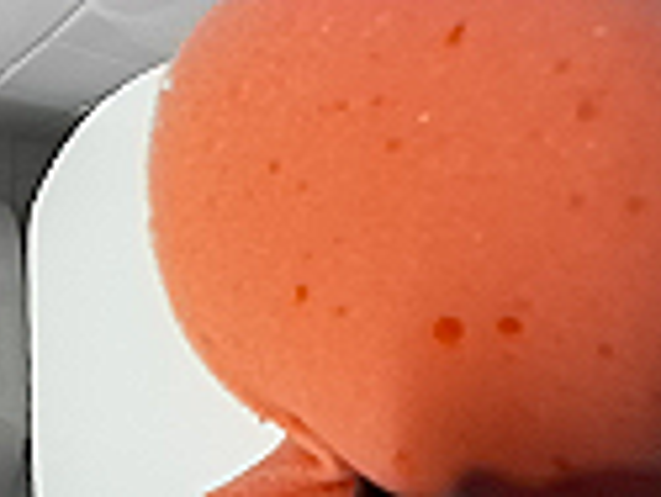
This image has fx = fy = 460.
the point at (2,81) distance from lens (centimetres): 42
the point at (34,161) distance from lens (centimetres): 63
the point at (92,60) distance from lens (centimetres): 36
